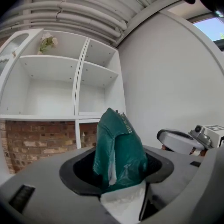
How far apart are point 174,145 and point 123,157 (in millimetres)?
103

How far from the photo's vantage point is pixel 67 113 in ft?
1.56

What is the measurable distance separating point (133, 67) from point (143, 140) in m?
0.97

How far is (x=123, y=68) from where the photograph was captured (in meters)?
0.96

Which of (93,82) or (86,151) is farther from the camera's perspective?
(93,82)

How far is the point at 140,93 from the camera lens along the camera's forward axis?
0.72m

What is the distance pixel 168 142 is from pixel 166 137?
0.01 metres

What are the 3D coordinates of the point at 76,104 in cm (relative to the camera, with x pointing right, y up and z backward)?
(-16.6, 3.3, -29.0)

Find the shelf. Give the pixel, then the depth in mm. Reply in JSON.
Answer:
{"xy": [77, 87], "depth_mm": 302}

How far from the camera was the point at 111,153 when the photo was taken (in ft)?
0.23

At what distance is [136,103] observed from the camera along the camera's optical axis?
763 millimetres

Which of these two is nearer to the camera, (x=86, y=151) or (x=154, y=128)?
(x=86, y=151)

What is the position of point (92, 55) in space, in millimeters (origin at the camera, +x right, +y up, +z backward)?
(-214, 573, -546)

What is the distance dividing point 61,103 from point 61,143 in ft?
1.10

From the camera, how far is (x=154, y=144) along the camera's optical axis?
55.5 centimetres

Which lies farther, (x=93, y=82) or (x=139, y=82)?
(x=139, y=82)

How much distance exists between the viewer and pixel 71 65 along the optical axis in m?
0.34

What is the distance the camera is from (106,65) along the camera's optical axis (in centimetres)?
64.3
